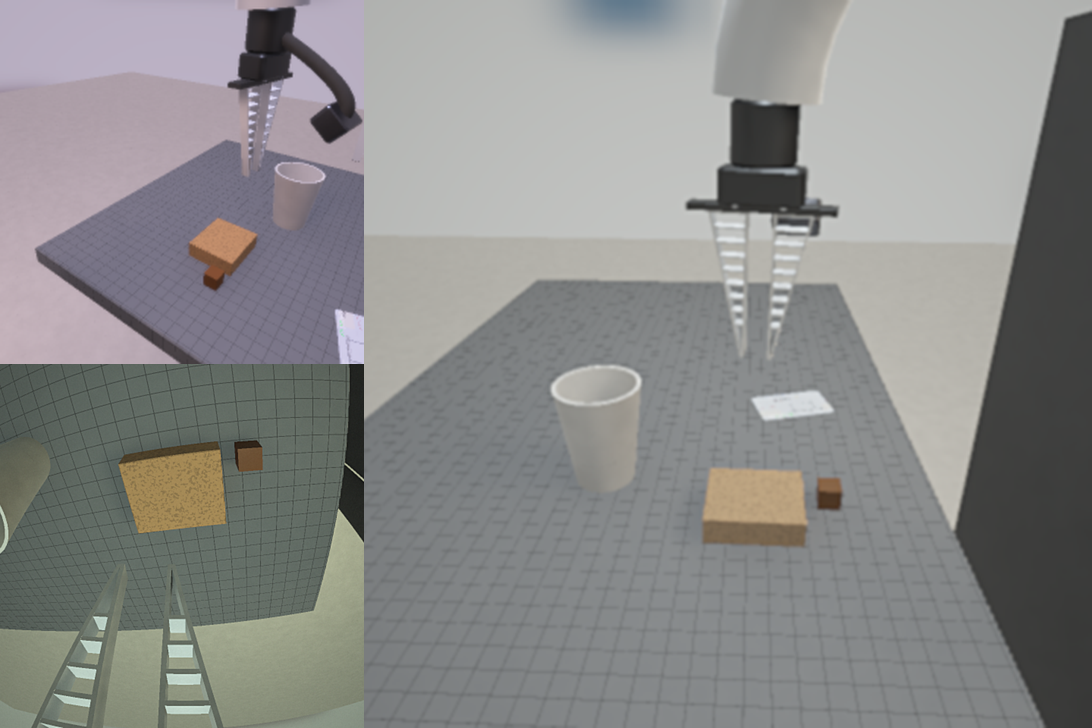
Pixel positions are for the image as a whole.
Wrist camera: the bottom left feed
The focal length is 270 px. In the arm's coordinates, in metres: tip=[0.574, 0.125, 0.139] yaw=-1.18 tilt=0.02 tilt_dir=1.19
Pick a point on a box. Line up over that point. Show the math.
Box: pixel (175, 487)
Spot straight below the gripper: (166, 468)
Offset right in the picture: about 0.006 m
Offset up in the picture: about -0.017 m
Picture right, in the arm's axes = (cos(yaw), sin(yaw)) = (cos(-1.18), sin(-1.18)) = (0.381, -0.925)
Picture up, in the arm's axes = (-sin(yaw), cos(yaw)) = (0.925, 0.381)
Move = offset right * picture right + offset up * picture up = 0.006 * (0.381, -0.925) + (-0.017) * (0.925, 0.381) = (-0.013, -0.012) m
New position = tip + move = (0.574, 0.125) + (-0.013, -0.012) = (0.561, 0.113) m
Length of the move = sqrt((-0.013)^2 + (-0.012)^2) = 0.018 m
Lined up to begin with (within 0.02 m)? 0.018 < 0.02, so yes
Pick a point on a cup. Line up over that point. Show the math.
Cup: pixel (6, 485)
Spot straight below the gripper: (166, 468)
Offset right in the picture: about -0.111 m
Offset up in the picture: about 0.019 m (measured parallel to the ground, though from here the point appears below the landing spot)
Picture right, in the arm's axes = (cos(yaw), sin(yaw)) = (cos(-1.18), sin(-1.18)) = (0.381, -0.925)
Picture up, in the arm's axes = (-sin(yaw), cos(yaw)) = (0.925, 0.381)
Move = offset right * picture right + offset up * picture up = -0.111 * (0.381, -0.925) + 0.019 * (0.925, 0.381) = (-0.025, 0.110) m
New position = tip + move = (0.574, 0.125) + (-0.025, 0.110) = (0.549, 0.235) m
Length of the move = sqrt((-0.025)^2 + 0.110^2) = 0.113 m
Lined up to begin with (within 0.02 m)? 0.113 >= 0.02, so no
